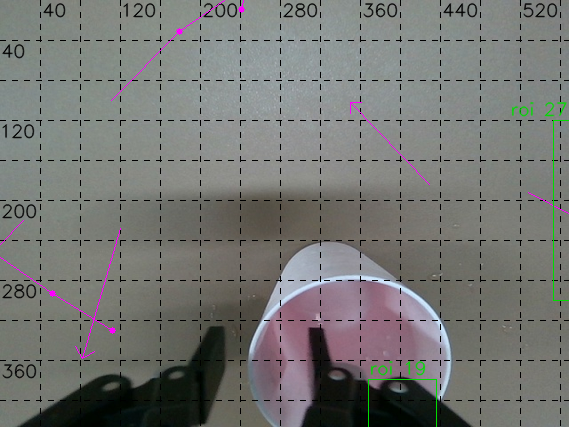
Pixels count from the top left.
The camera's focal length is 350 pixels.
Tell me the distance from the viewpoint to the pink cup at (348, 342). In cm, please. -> Maybe 20.6 cm.
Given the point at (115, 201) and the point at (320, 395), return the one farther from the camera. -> My answer is the point at (115, 201).
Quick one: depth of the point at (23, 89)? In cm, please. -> The depth is 18.7 cm.
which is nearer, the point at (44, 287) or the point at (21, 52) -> The point at (21, 52) is nearer the lens.
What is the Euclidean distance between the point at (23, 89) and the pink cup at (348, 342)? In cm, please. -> My estimate is 23.3 cm.
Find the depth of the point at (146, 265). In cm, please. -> Somewhere near 20.9 cm.
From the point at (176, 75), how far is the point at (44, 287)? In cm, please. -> Estimated: 15.4 cm.
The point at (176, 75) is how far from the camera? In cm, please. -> Its depth is about 18.5 cm.
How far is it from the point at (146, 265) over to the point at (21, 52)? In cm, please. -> Straight line: 13.3 cm.
